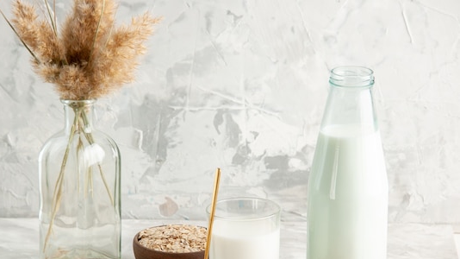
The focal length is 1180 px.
(1) For a two-finger grasp, how wide is the clear glass vase at pixel x=80, y=190?
Solution: roughly 3.4 in
(2) The clear glass vase at pixel x=80, y=190: how long?
Solution: roughly 6.8 in
